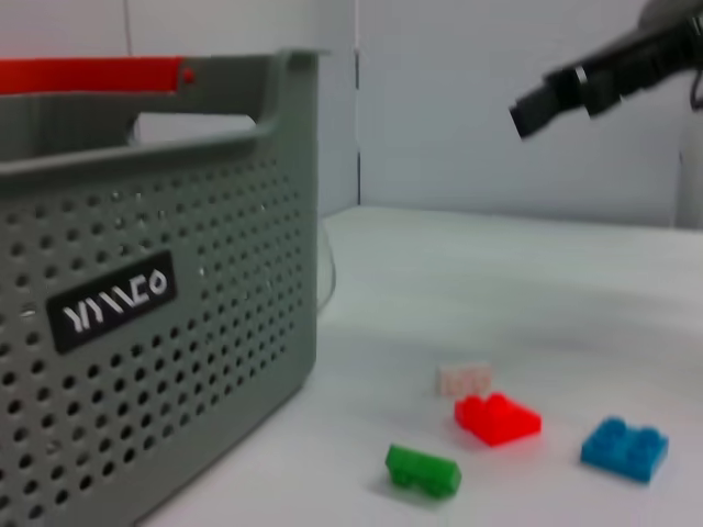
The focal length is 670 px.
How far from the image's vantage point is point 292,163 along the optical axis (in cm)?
34.6

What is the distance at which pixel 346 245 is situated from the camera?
0.721 m

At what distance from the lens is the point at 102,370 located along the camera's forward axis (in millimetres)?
249

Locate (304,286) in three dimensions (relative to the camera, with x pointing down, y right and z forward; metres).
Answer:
(0.010, -0.022, 0.374)

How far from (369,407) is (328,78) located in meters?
0.543

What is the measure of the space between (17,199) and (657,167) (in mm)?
725

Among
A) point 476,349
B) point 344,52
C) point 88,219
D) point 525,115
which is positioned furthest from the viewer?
point 344,52

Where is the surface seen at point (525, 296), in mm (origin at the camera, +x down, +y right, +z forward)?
(24, 148, 548)

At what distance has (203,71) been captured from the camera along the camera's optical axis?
429 millimetres

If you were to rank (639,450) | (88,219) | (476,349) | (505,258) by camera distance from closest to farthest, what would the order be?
(88,219) < (639,450) < (476,349) < (505,258)

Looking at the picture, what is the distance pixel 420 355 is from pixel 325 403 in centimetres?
8.8

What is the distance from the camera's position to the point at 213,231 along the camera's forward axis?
0.963ft

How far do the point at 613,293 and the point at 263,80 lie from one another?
332 millimetres

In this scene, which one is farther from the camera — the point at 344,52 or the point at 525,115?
the point at 344,52

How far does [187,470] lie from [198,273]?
0.290ft

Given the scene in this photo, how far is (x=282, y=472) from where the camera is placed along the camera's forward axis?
32.0cm

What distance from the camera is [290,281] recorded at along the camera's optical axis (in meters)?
0.359

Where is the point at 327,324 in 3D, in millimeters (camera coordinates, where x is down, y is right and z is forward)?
(43, -13, 503)

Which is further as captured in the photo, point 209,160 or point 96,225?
point 209,160

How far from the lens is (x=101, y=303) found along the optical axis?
0.801ft

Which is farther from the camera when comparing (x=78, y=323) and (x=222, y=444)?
(x=222, y=444)

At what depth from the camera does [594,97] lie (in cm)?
36.4

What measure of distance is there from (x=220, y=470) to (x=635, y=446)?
0.196 metres
